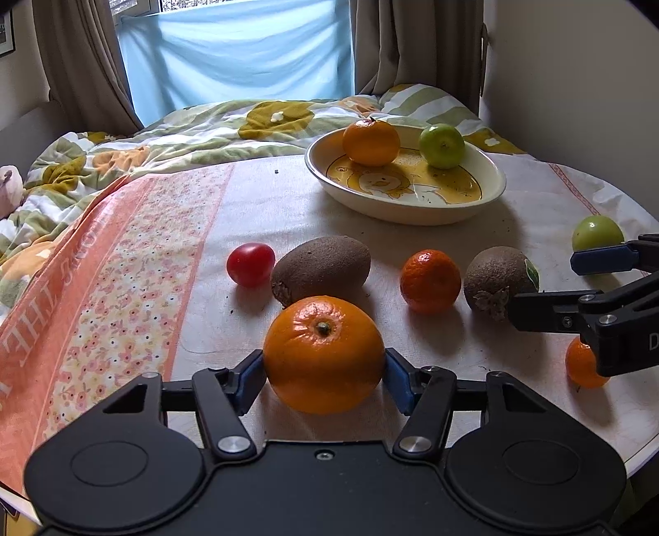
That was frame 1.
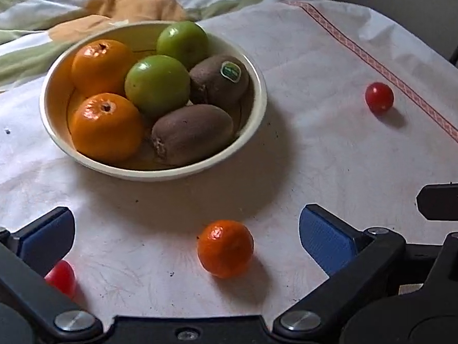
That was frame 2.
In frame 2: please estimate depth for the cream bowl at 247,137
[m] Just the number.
0.292
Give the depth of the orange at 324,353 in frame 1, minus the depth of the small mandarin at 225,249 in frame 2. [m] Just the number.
-0.117
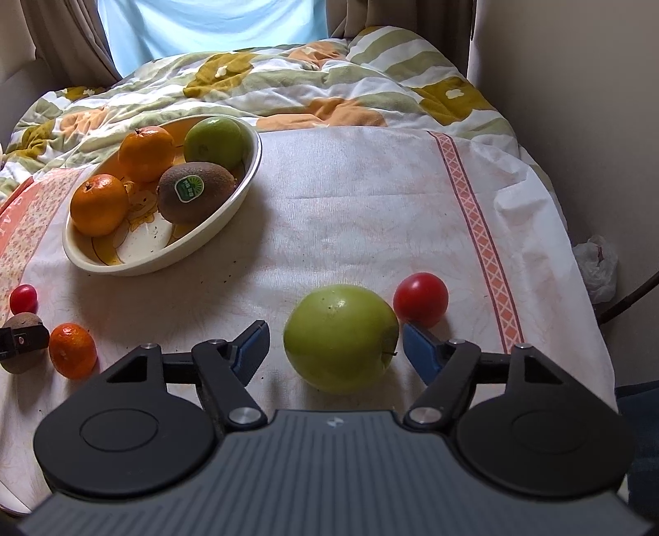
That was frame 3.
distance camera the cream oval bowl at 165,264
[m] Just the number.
0.188
